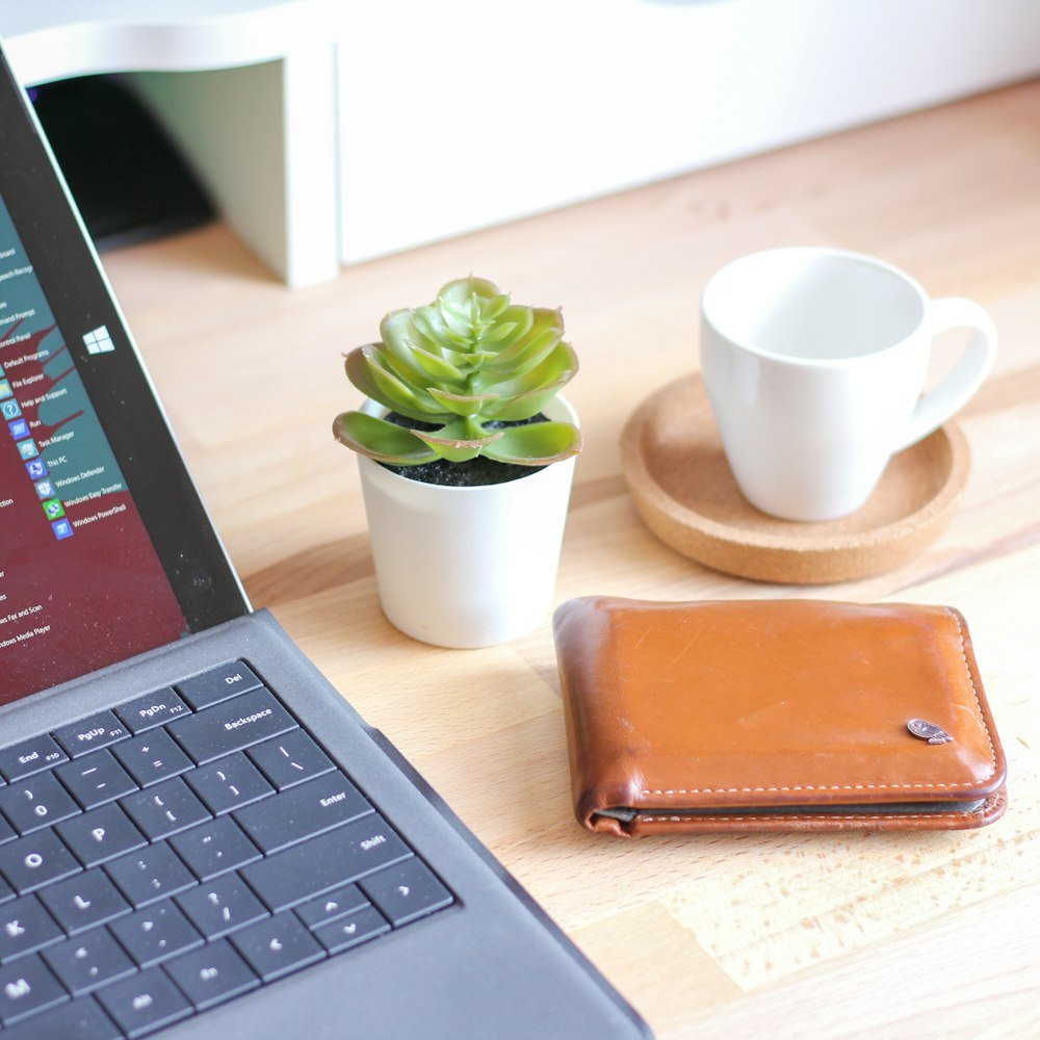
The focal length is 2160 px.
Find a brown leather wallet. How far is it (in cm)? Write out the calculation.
Location: (775, 716)
Opposite edges: (566, 703), (996, 734)
Size in the image = sqrt((996 - 566)^2 + (734 - 703)^2) = 431 px
Real size: about 10.9 cm
Distance from the camera = focal length * real size / size in the image = 2160 * 10.9 / 431 = 54.6 cm
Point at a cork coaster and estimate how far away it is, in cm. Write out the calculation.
Location: (758, 538)
Opposite edges: (624, 469), (945, 525)
Size in the image = sqrt((945 - 624)^2 + (525 - 469)^2) = 326 px
Real size: about 9.7 cm
Distance from the camera = focal length * real size / size in the image = 2160 * 9.7 / 326 = 64.3 cm
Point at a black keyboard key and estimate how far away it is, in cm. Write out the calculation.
Location: (326, 861)
Opposite edges: (253, 888), (396, 836)
Size in the image = sqrt((396 - 253)^2 + (888 - 836)^2) = 152 px
Real size: about 3.6 cm
Distance from the camera = focal length * real size / size in the image = 2160 * 3.6 / 152 = 51.2 cm
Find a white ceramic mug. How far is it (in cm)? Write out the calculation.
Location: (828, 373)
Opposite edges: (722, 436), (969, 301)
Size in the image = sqrt((969 - 722)^2 + (436 - 301)^2) = 281 px
Real size: about 8.2 cm
Distance from the camera = focal length * real size / size in the image = 2160 * 8.2 / 281 = 63.0 cm
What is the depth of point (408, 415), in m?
0.574
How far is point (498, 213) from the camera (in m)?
0.781
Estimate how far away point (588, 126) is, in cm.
77.1
